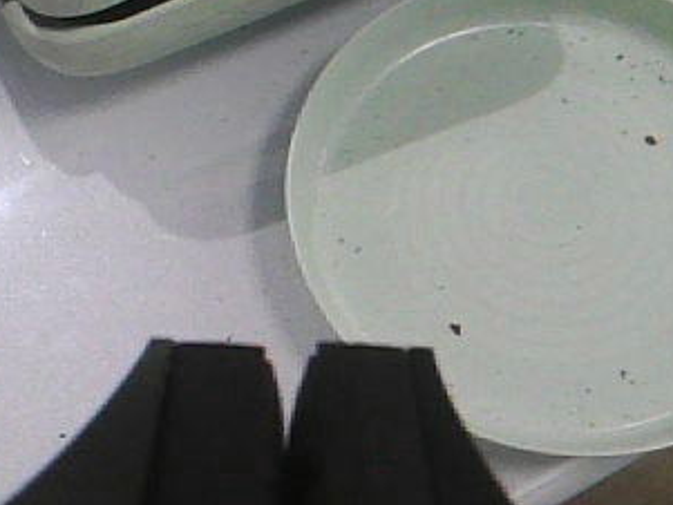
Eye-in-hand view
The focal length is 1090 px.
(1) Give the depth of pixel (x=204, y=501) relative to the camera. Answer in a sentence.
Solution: The depth of pixel (x=204, y=501) is 9 cm.
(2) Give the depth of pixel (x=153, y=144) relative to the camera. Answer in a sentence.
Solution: The depth of pixel (x=153, y=144) is 41 cm.
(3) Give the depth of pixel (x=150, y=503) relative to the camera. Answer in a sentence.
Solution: The depth of pixel (x=150, y=503) is 9 cm.
